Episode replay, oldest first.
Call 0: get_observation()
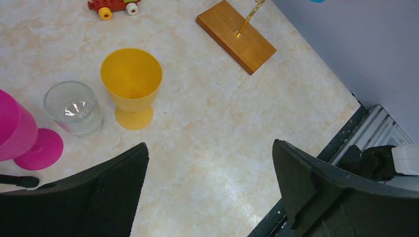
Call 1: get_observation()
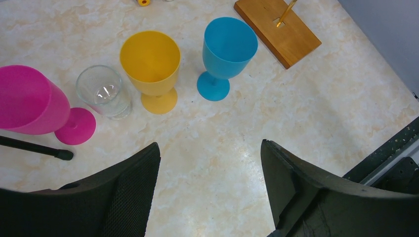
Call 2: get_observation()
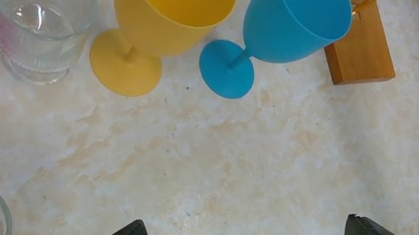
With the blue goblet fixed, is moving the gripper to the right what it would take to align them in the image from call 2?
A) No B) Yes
B)
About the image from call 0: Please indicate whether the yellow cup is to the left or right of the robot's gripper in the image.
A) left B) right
A)
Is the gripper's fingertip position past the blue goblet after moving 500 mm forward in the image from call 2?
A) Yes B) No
A)
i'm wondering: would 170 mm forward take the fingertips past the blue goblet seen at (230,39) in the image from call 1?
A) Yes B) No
B)
